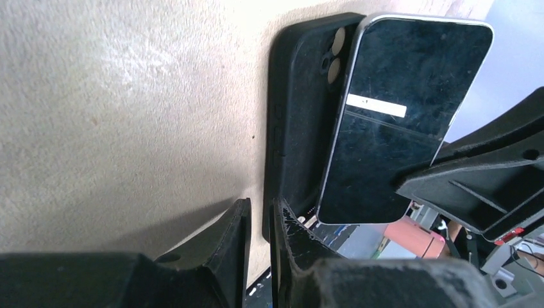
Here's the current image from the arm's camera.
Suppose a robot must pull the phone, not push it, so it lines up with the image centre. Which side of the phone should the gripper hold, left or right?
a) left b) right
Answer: a
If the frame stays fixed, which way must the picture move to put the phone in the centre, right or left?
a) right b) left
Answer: b
